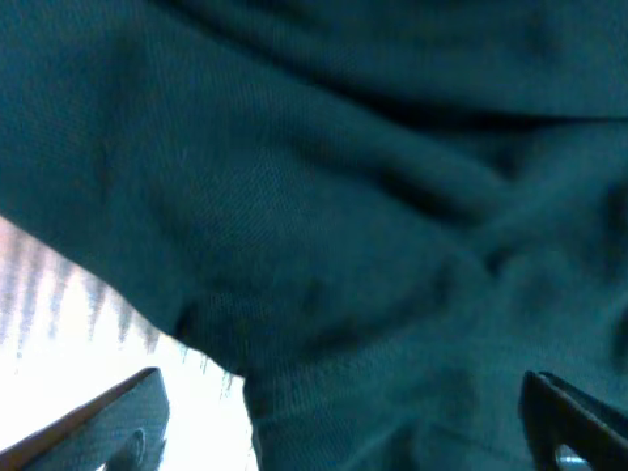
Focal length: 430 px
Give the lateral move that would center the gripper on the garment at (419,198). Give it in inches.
0.8 in to the right.
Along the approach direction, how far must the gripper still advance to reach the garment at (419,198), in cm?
~4.6 cm.
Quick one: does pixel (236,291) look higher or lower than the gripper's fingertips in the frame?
Higher.
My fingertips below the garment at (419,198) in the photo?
Yes.
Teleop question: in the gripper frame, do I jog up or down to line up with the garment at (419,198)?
Up.
